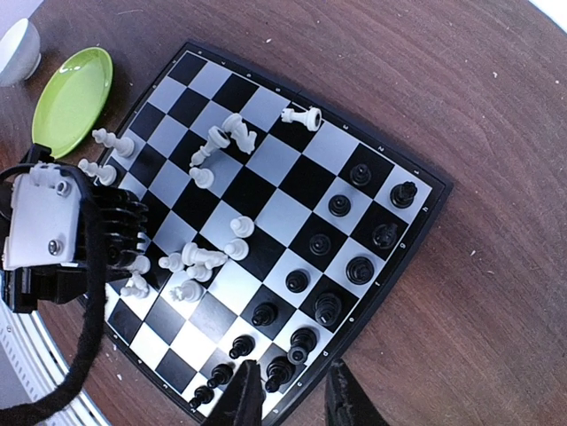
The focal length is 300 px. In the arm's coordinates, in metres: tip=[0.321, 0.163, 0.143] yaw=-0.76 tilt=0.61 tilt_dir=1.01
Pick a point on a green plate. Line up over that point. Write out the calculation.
Green plate: at (75, 93)
Where the gripper would land: (315, 317)
Error right in the image ≈ -0.286 m
Error up in the image ≈ 0.243 m
Image right, in the arm's axes = (cos(yaw), sin(yaw)) = (cos(-0.76), sin(-0.76)) = (0.725, -0.689)
Image up, in the arm's axes = (-sin(yaw), cos(yaw)) = (0.689, 0.725)
Move = error right · image right + error up · image up = -0.286 · (0.725, -0.689) + 0.243 · (0.689, 0.725) = (-0.040, 0.373) m
Goal = tip + move = (0.321, 0.163) + (-0.040, 0.373) = (0.281, 0.536) m
Length of the move = √((-0.040)² + 0.373²) = 0.375 m
Lined up before the move (within 0.02 m)? 0.375 ≥ 0.02, so no
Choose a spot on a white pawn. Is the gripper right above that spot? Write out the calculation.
White pawn: at (241, 225)
Where the gripper would land: (315, 317)
Error right in the image ≈ -0.050 m
Error up in the image ≈ 0.067 m
Image right, in the arm's axes = (cos(yaw), sin(yaw)) = (cos(-0.76), sin(-0.76)) = (0.725, -0.689)
Image up, in the arm's axes = (-sin(yaw), cos(yaw)) = (0.689, 0.725)
Move = error right · image right + error up · image up = -0.050 · (0.725, -0.689) + 0.067 · (0.689, 0.725) = (0.010, 0.083) m
Goal = tip + move = (0.321, 0.163) + (0.010, 0.083) = (0.331, 0.246) m
Length of the move = √(0.010² + 0.083²) = 0.084 m
Lined up (within 0.02 m)? 0.084 ≥ 0.02, so no
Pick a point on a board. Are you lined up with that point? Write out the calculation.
Board: at (282, 185)
Where the gripper would land: (315, 317)
Error right in the image ≈ -0.021 m
Error up in the image ≈ 0.096 m
Image right, in the arm's axes = (cos(yaw), sin(yaw)) = (cos(-0.76), sin(-0.76)) = (0.725, -0.689)
Image up, in the arm's axes = (-sin(yaw), cos(yaw)) = (0.689, 0.725)
Move = error right · image right + error up · image up = -0.021 · (0.725, -0.689) + 0.096 · (0.689, 0.725) = (0.051, 0.084) m
Goal = tip + move = (0.321, 0.163) + (0.051, 0.084) = (0.372, 0.247) m
Length of the move = √(0.051² + 0.084²) = 0.098 m
Lined up (within 0.02 m)? 0.098 ≥ 0.02, so no
